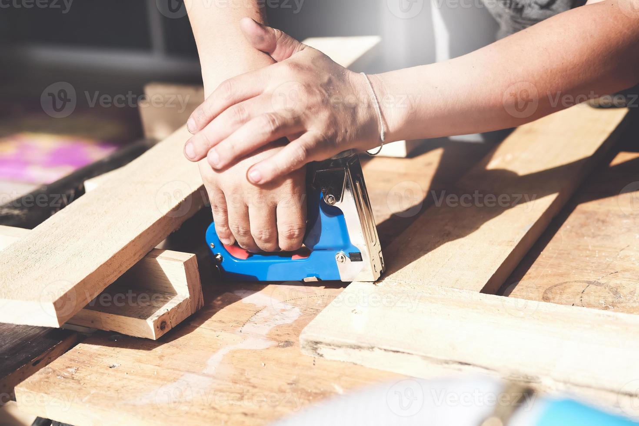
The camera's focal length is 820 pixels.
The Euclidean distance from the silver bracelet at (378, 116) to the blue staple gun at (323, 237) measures 0.111 m.
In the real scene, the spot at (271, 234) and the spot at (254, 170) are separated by 0.068 m, point to point.
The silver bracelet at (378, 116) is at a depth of 0.676 m.
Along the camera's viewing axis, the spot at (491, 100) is 0.712 m out.
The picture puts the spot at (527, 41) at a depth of 0.714 m.
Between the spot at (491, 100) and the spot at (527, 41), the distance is 0.060 m.
